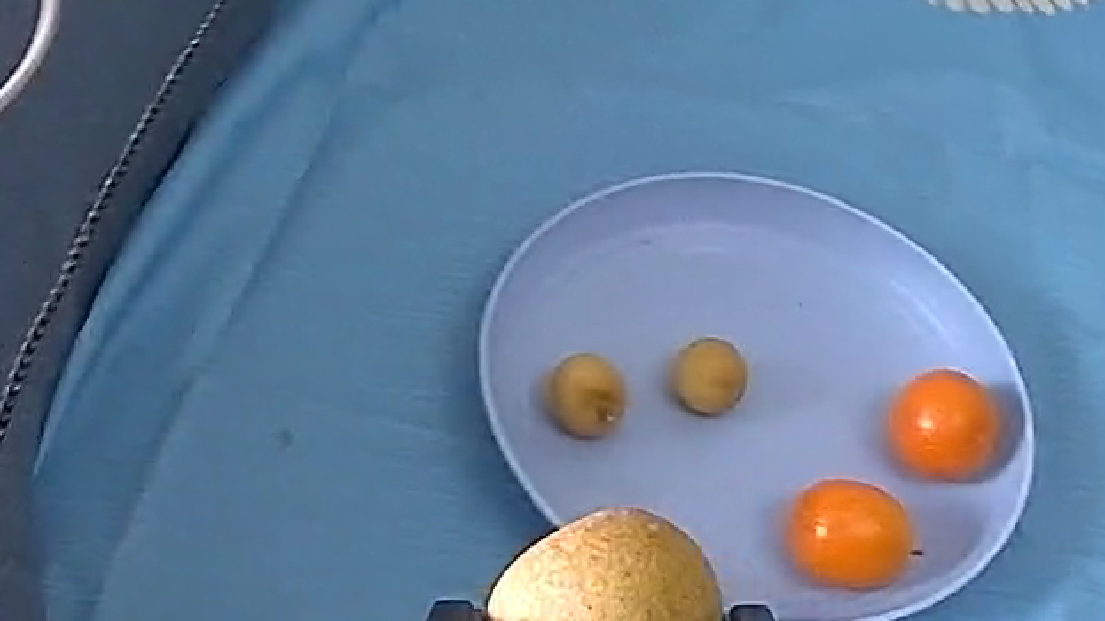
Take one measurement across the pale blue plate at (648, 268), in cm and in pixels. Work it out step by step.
Physical size ~ 20.1 cm
Opposite edges: (501, 270), (1023, 510)
Apparent size = sqrt((1023 - 501)**2 + (510 - 270)**2) = 575 px
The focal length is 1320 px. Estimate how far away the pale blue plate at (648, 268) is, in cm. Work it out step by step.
Depth = focal length * physical size / apparent size = 1320 * 20.1 / 575 = 46.1 cm
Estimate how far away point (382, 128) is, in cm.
53.5
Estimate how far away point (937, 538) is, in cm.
43.4
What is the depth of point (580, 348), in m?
0.47
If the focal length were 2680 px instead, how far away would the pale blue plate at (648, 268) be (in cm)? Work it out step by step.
Depth = focal length * physical size / apparent size = 2680 * 20.1 / 575 = 93.7 cm
